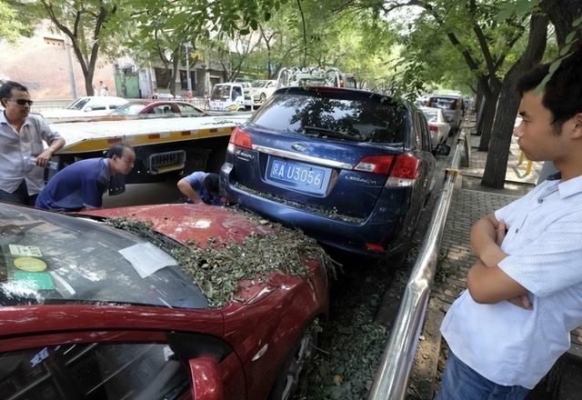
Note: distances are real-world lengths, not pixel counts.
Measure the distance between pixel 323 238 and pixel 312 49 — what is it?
7.27ft

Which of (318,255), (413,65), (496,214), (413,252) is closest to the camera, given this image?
(496,214)

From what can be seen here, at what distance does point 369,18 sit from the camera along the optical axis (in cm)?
583

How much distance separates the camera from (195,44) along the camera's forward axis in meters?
2.47

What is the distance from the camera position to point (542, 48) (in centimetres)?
592

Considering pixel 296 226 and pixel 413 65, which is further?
pixel 413 65

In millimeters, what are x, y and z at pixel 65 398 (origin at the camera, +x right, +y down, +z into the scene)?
(-668, 587, 1038)

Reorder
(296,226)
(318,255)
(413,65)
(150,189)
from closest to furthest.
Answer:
(318,255) < (296,226) < (413,65) < (150,189)

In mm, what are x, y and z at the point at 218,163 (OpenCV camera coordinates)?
(-1290, -657, 6270)

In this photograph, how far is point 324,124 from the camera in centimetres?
305

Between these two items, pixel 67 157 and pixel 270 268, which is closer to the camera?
pixel 270 268

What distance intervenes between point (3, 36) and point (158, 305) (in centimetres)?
1531

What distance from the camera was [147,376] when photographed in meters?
1.26

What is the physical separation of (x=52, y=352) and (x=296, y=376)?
1.41 meters

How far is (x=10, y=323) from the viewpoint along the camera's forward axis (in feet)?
2.95

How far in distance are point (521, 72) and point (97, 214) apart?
22.4ft

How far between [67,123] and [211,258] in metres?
4.80

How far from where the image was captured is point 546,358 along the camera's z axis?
4.01 ft

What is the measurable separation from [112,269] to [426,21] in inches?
182

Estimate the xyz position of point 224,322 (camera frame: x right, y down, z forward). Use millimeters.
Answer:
(-275, 503, 1443)

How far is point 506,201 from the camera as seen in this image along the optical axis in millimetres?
5926

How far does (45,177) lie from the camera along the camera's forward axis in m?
3.74
